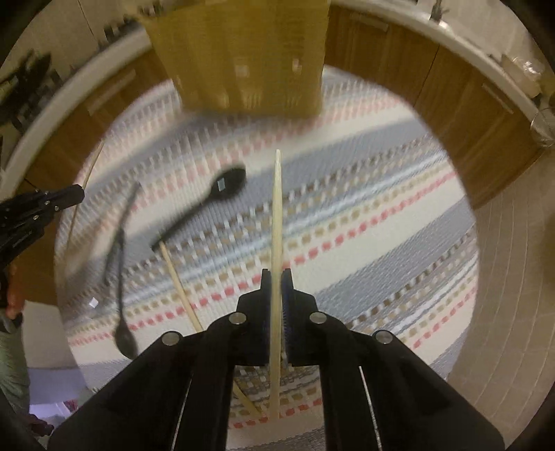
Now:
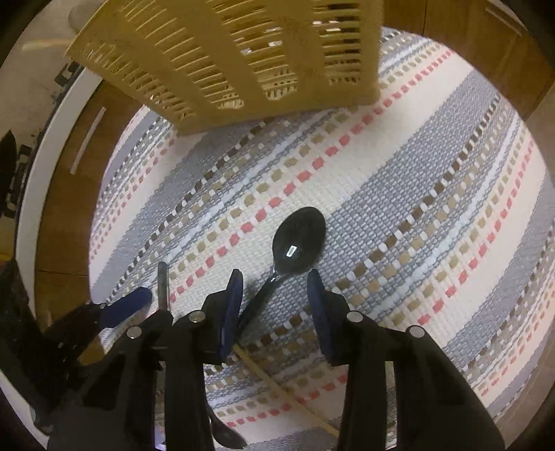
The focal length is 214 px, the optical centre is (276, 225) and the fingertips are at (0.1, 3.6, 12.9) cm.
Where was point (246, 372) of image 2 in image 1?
[162, 270]
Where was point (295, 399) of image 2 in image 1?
[189, 303]
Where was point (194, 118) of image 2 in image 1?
[197, 100]
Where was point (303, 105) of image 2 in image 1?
[262, 110]
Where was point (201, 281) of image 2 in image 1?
[160, 201]
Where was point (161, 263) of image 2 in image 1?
[136, 183]
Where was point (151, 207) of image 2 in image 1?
[145, 147]
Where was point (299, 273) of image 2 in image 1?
[220, 200]
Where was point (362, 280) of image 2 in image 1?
[259, 216]
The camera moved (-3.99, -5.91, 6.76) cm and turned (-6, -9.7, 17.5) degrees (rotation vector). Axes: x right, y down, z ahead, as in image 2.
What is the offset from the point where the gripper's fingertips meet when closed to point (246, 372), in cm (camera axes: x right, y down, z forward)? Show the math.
Match in image 1: (162, 270)
Lens distortion: too large to triangulate
Depth by eye ≈ 12.9 cm
Right of the camera ≈ -2.2 cm
Down from the camera ≈ 10.7 cm
From the fingertips = (right, down, depth) − fingertips = (-2.2, 10.7, 12.9) − (0.1, 3.6, 12.9) = (-2.3, 7.1, 0.0) cm
Between the fingers? no
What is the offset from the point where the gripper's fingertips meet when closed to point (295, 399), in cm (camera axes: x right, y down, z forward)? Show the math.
Match in image 1: (189, 303)
Lens distortion: too large to triangulate
Depth by eye ≈ 11.6 cm
Right of the camera ≈ 1.4 cm
Down from the camera ≈ 12.6 cm
From the fingertips = (right, down, depth) − fingertips = (1.4, 12.6, 11.6) − (0.1, 3.6, 12.9) = (1.3, 9.0, -1.3) cm
Between the fingers? no
